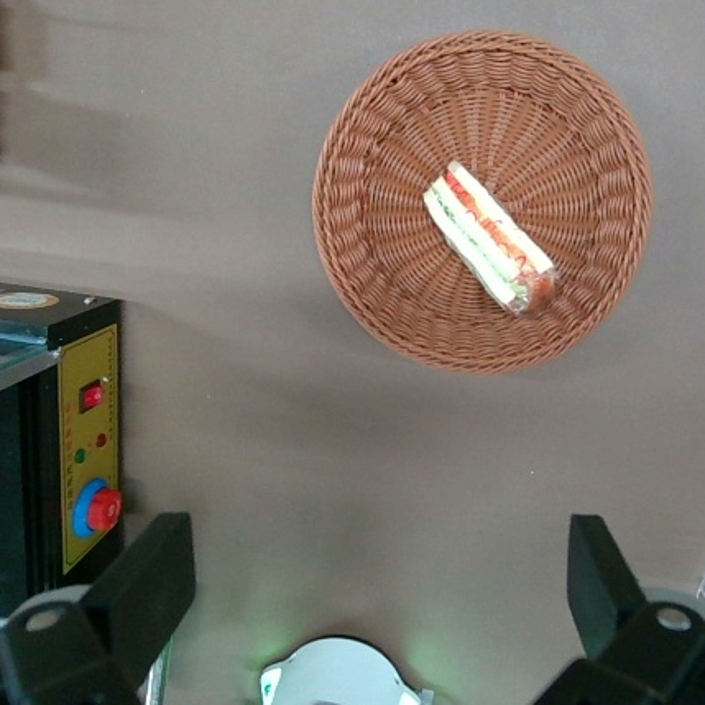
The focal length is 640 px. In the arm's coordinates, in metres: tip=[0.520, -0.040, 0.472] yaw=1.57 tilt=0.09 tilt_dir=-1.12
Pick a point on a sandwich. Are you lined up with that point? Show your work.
Sandwich: at (488, 239)
Where the gripper would land: (458, 275)
Offset right in the picture ≈ 0.028 m
Offset up in the picture ≈ 0.041 m
Picture right, in the arm's axes = (cos(yaw), sin(yaw)) = (cos(1.57), sin(1.57)) = (0.001, 1.000)
Picture up, in the arm's axes = (-sin(yaw), cos(yaw)) = (-1.000, 0.001)
Move = offset right · picture right + offset up · picture up = 0.028 · (0.001, 1.000) + 0.041 · (-1.000, 0.001) = (-0.041, 0.028) m
New position = tip + move = (0.520, -0.040) + (-0.041, 0.028) = (0.479, -0.012) m
Distance to move = √((-0.041)² + 0.028²) = 0.050 m
Lined up (within 0.02 m)? 0.050 ≥ 0.02, so no
